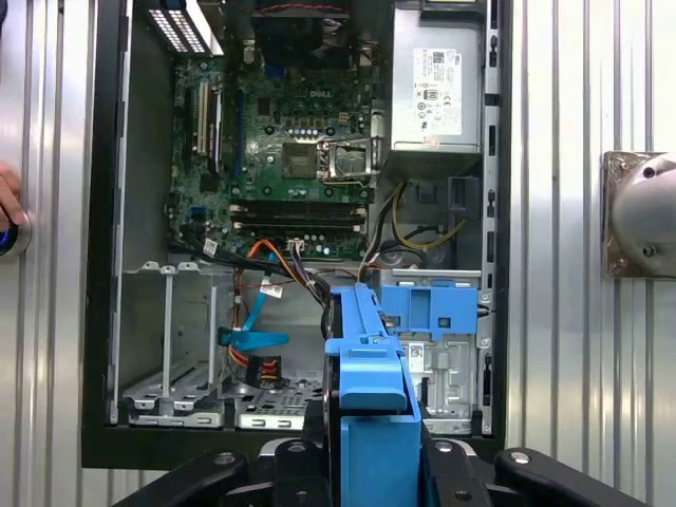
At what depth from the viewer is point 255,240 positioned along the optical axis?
19.87 inches

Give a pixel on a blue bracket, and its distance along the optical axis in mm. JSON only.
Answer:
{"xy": [371, 424], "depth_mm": 114}

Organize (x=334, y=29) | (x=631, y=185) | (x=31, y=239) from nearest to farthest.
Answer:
(x=334, y=29)
(x=631, y=185)
(x=31, y=239)

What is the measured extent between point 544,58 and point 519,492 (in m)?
0.574

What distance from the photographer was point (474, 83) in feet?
1.212

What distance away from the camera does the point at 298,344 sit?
52.1 cm

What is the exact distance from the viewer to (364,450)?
0.113 m

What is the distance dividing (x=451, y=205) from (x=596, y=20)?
1.264 feet

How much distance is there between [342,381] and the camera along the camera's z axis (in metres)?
0.118

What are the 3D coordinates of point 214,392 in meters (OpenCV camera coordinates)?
(-0.114, 0.127, 0.395)

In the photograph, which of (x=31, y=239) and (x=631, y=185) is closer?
(x=631, y=185)

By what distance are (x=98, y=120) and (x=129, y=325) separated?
0.601ft

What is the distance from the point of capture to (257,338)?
0.344 metres

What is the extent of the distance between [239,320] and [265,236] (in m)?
0.106

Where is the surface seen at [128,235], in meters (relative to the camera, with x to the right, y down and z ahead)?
(-0.186, -0.021, 0.374)

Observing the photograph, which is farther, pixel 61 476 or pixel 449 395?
pixel 61 476

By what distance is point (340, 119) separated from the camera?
499 millimetres

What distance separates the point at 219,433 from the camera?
0.351 m
